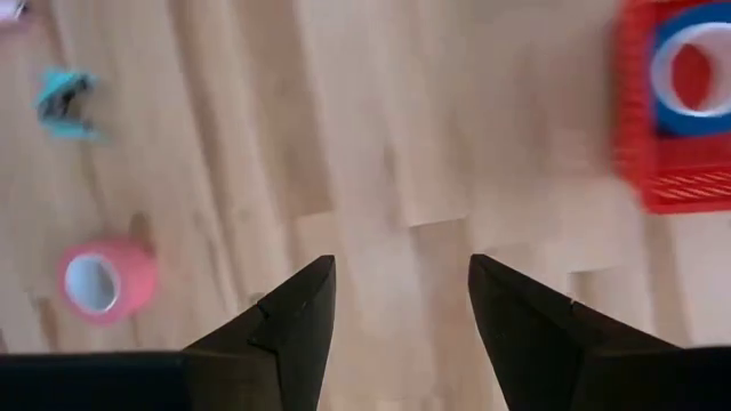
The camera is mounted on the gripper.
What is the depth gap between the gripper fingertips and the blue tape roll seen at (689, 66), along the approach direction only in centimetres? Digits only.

10.2

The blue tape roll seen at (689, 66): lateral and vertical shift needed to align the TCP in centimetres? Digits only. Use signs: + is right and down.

(14.9, -5.7)

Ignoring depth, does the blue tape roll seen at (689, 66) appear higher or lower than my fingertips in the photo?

higher

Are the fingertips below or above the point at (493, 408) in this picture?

above

